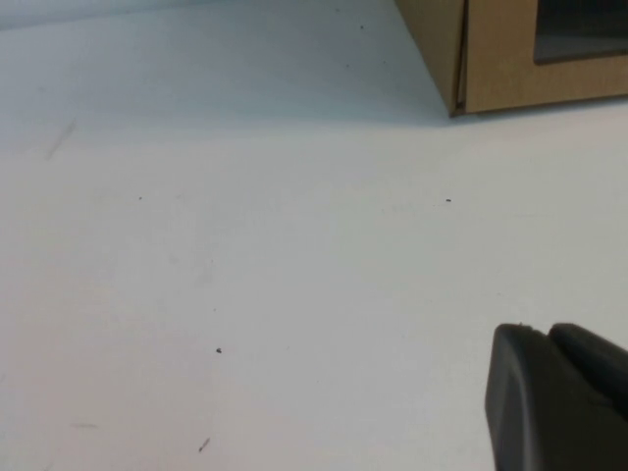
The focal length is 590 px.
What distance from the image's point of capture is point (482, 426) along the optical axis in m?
0.251

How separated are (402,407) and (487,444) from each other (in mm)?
37

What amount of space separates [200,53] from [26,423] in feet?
1.332

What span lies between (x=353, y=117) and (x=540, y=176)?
0.147 m

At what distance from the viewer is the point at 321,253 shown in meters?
0.340

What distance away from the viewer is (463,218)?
1.159ft

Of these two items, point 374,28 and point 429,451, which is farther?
point 374,28

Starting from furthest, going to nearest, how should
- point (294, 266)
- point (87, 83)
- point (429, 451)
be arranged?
1. point (87, 83)
2. point (294, 266)
3. point (429, 451)

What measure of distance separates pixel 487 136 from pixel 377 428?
0.244 m

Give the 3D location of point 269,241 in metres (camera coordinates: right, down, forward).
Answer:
(-0.023, -0.001, 0.353)

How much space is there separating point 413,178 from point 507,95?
0.104m

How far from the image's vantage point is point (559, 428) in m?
0.079

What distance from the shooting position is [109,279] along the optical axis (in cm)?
34.1

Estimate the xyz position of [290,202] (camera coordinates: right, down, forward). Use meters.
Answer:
(-0.011, -0.026, 0.381)

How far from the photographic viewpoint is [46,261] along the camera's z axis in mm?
359

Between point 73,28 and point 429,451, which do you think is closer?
point 429,451

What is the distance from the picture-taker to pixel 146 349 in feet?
0.981

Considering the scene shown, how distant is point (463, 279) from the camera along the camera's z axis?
12.40 inches

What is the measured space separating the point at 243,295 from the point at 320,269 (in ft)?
0.148

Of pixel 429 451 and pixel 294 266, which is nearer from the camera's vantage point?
pixel 429 451

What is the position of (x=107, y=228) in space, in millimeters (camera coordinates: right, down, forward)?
(-127, -10, 378)

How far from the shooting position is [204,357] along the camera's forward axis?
292 mm

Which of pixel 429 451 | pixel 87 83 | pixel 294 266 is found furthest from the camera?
pixel 87 83
